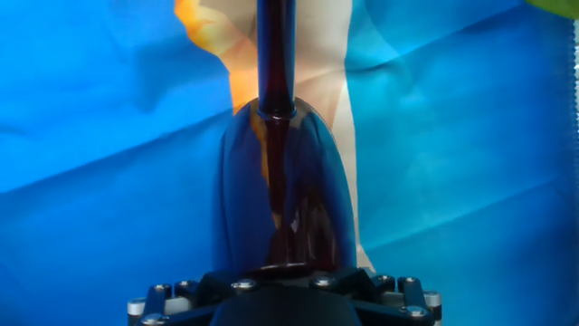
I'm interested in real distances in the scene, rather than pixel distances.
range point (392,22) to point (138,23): 9 inches
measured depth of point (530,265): 21 inches
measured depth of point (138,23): 15 inches
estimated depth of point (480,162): 18 inches
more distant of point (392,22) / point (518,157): Point (518,157)
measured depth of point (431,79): 17 inches
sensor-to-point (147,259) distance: 18 inches
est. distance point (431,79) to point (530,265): 12 inches
